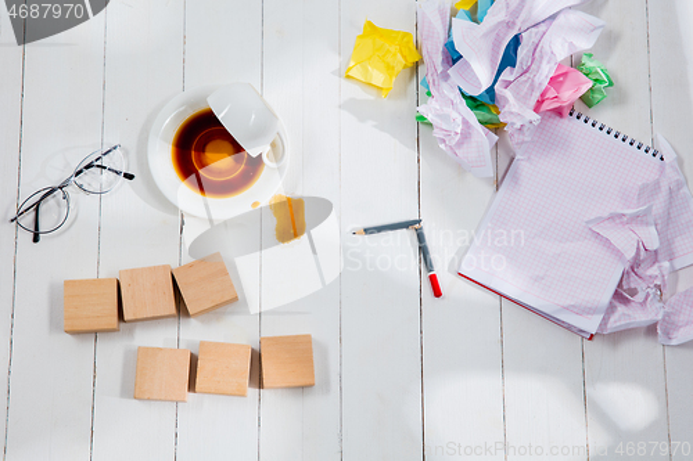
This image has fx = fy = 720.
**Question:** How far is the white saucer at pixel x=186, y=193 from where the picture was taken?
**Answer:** Roughly 752 mm.

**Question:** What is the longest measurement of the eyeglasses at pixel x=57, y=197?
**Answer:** Roughly 134 mm.

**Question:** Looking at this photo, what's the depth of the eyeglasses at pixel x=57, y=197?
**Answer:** Roughly 775 mm.

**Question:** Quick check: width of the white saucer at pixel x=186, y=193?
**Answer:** Roughly 143 mm.

